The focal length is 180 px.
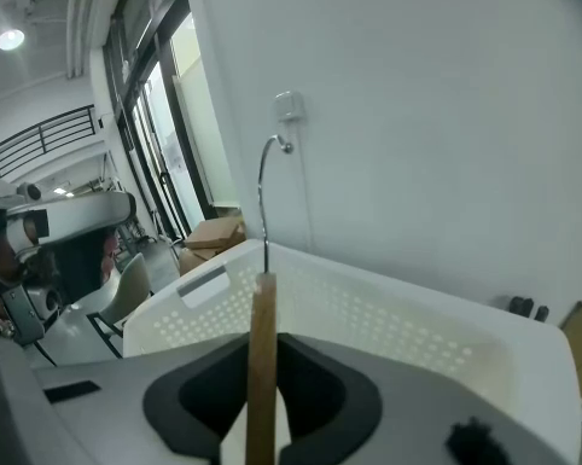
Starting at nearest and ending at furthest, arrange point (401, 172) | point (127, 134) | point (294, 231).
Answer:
point (401, 172) → point (294, 231) → point (127, 134)

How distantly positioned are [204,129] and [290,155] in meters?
1.098

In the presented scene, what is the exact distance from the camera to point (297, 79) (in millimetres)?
496

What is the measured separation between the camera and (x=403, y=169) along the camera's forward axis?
1.519 ft

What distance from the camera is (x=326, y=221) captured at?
0.694m

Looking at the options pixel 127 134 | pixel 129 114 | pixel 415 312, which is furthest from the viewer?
pixel 127 134

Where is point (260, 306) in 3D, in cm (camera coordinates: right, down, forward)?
(-1.7, 4.2, 9.7)

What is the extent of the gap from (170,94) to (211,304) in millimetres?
1921

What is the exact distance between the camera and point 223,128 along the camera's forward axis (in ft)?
2.387

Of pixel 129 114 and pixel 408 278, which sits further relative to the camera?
pixel 129 114

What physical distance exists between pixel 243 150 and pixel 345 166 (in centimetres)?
45.6

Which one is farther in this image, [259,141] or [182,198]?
[182,198]

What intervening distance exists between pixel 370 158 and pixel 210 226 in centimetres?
84.2

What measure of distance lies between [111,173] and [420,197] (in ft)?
14.664

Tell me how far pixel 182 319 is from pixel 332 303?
0.227m

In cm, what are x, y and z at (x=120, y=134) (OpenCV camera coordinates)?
(-319.9, -197.2, 238.4)

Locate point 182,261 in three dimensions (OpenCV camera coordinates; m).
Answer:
(-0.632, 0.167, 0.943)

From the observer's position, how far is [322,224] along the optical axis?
70.8 centimetres

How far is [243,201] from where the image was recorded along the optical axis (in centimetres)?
88.3

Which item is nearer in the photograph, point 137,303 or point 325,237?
point 325,237

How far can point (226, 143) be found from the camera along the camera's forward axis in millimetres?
762

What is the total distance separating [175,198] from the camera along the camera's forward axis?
78.81 inches

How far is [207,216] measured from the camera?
5.649 feet
